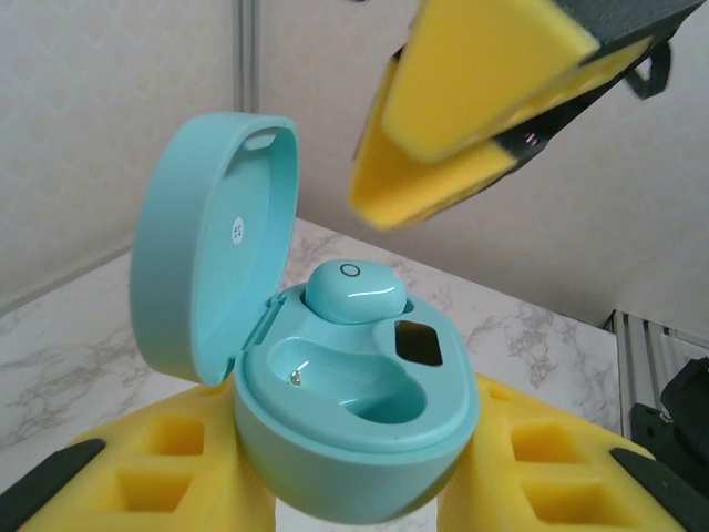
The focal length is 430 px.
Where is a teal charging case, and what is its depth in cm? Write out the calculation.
Location: (362, 427)
Endpoints: (157, 164), (426, 502)
Apparent size = sqrt((426 - 157)**2 + (502 - 164)**2) = 432 px
Actual size ~ 6.8 cm
Distance = focal length * actual size / apparent size = 430 * 6.8 / 432 = 6.8 cm
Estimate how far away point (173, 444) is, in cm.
7.4
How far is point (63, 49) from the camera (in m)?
0.50
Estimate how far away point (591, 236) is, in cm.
66.7
